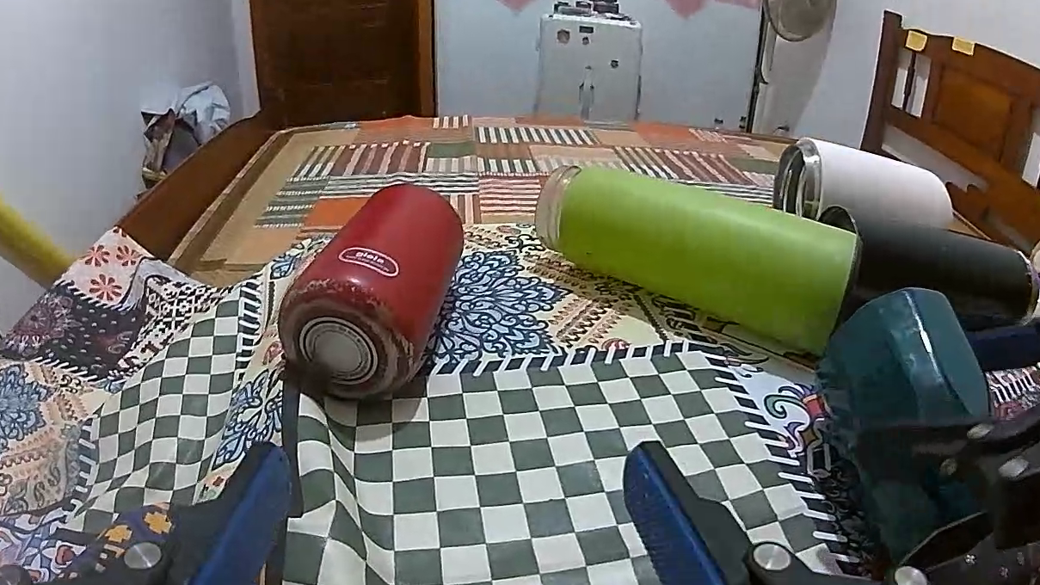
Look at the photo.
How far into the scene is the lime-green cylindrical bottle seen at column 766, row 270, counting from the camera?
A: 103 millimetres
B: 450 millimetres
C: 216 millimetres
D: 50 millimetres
C: 216 millimetres
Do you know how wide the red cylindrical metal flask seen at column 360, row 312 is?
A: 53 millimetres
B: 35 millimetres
A: 53 millimetres
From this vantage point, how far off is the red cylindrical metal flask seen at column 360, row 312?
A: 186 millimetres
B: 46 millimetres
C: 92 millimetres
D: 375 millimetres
A: 186 millimetres
